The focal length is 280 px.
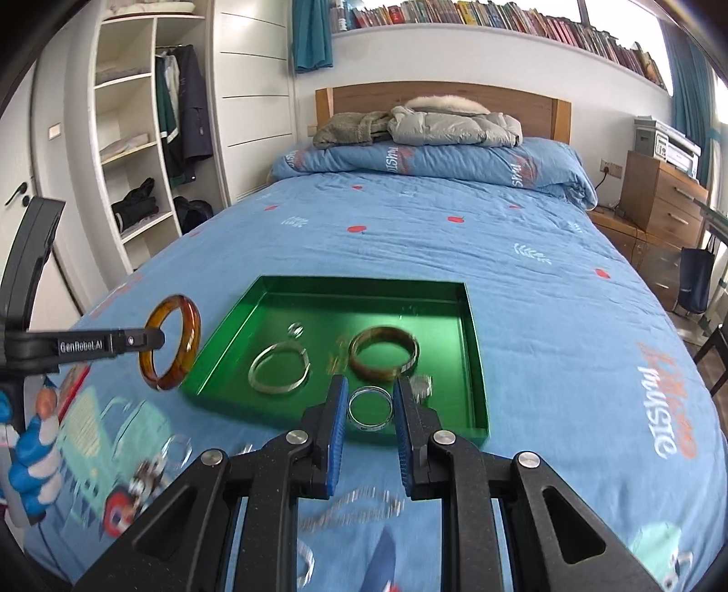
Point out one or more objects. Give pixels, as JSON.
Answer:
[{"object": "chain", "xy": [355, 506]}, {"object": "brown bangle", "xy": [383, 353]}, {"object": "clear glass bangle", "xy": [370, 408]}, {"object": "wardrobe", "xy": [137, 160]}, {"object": "small ring", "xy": [296, 329]}, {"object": "wooden dresser", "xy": [660, 196]}]

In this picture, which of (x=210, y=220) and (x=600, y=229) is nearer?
(x=210, y=220)

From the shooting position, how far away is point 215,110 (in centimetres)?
100.4

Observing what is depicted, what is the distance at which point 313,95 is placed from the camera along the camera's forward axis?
4.796ft

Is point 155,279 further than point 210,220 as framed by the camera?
No

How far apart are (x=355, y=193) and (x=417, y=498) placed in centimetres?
92.4

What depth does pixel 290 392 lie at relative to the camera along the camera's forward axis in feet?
0.888

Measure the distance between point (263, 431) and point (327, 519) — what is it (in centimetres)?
10.5

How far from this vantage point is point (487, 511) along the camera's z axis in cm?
4.4

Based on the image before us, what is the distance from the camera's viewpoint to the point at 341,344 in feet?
1.062

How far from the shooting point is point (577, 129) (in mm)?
1031

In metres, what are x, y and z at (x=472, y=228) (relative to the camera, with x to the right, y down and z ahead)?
(0.236, -0.190, 0.606)

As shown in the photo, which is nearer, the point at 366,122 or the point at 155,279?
the point at 155,279

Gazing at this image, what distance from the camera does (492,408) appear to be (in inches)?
9.60

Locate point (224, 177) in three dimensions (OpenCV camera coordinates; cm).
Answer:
(-79.5, -71.9, 124.7)

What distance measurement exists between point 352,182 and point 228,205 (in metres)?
0.807

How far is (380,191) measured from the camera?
89.4 centimetres

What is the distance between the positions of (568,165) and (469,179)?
0.486 m
